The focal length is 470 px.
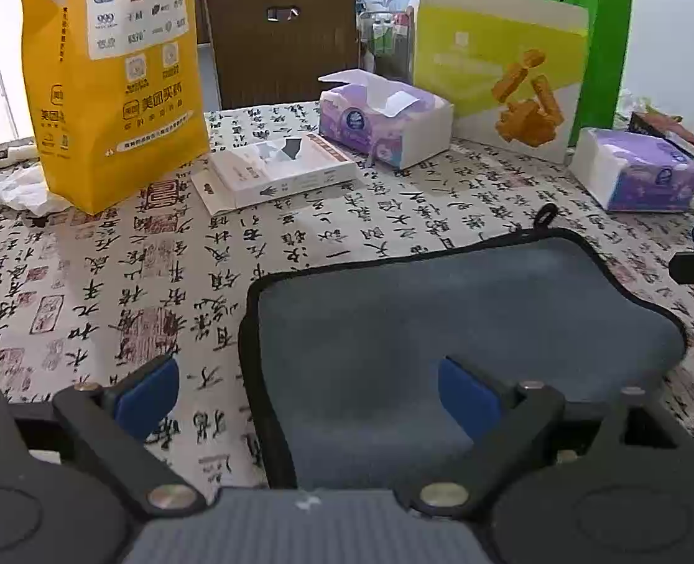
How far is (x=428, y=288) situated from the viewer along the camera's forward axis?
1.121 ft

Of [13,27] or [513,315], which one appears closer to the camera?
[513,315]

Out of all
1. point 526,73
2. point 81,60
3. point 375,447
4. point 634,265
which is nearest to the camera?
point 375,447

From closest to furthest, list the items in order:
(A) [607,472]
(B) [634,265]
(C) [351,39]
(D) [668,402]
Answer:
1. (A) [607,472]
2. (D) [668,402]
3. (B) [634,265]
4. (C) [351,39]

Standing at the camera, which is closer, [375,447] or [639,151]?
[375,447]

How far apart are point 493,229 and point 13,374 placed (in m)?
0.423

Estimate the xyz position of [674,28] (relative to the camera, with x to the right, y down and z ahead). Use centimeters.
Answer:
(69.0, -49.4, 67.0)

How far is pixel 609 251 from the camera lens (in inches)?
15.76

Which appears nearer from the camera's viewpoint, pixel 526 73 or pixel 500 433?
pixel 500 433

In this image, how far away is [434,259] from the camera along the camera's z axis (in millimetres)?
370

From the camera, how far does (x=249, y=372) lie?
267mm

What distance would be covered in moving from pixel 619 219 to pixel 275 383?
0.405 meters

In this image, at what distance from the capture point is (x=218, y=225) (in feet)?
1.359

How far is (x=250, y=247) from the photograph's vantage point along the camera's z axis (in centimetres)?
39.1

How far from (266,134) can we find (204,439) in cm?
43.5

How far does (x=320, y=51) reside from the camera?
3.652ft

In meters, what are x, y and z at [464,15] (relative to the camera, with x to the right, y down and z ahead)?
(0.144, -0.307, 0.469)

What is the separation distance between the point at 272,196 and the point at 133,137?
0.152 metres

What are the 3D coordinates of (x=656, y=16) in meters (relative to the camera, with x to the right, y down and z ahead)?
(0.678, -0.539, 0.703)

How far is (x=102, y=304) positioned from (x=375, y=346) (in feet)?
0.698

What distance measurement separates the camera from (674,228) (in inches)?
17.07

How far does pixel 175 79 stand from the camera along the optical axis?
416 millimetres

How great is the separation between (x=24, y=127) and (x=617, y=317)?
3005 mm
